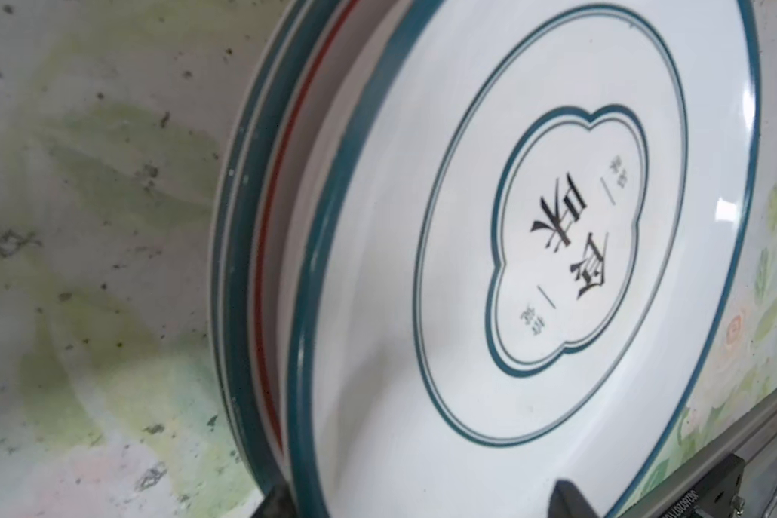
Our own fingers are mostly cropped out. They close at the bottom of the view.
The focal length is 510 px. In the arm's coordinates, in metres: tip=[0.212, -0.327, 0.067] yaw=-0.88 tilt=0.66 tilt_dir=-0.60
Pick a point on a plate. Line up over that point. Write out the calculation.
Plate: at (516, 231)
Spot straight below the gripper: (382, 463)
Offset right in the picture ≈ 0.051 m
Offset up in the picture ≈ 0.035 m
Picture right, in the arm's axes = (cos(yaw), sin(yaw)) = (cos(-0.88), sin(-0.88)) = (0.637, -0.771)
Picture up, in the arm's axes = (-sin(yaw), cos(yaw)) = (0.771, 0.637)
Move = offset right × picture right + offset up × picture up = 0.051 × (0.637, -0.771) + 0.035 × (0.771, 0.637) = (0.059, -0.017) m
Goal = tip + move = (0.212, -0.327) + (0.059, -0.017) = (0.271, -0.344) m
Distance to move = √(0.059² + (-0.017)²) = 0.061 m
Already lined up (within 0.02 m)? 0.061 ≥ 0.02, so no
